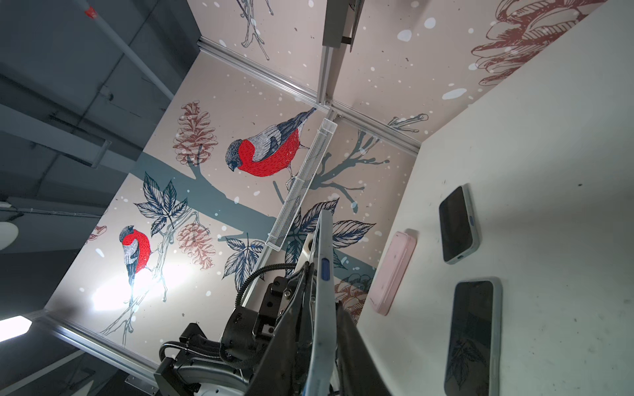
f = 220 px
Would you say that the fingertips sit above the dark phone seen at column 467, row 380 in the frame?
Yes.
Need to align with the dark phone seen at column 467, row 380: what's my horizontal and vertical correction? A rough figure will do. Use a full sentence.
Depth aside, aligning with the dark phone seen at column 467, row 380 needs a move of 192 mm right and 234 mm down.
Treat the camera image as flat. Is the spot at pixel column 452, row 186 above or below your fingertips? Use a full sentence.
In the camera image, the spot at pixel column 452, row 186 is above the fingertips.
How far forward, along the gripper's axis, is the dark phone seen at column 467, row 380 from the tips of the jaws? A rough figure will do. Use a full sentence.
Along where the gripper points, the separation between its tips and the dark phone seen at column 467, row 380 is 94 mm.
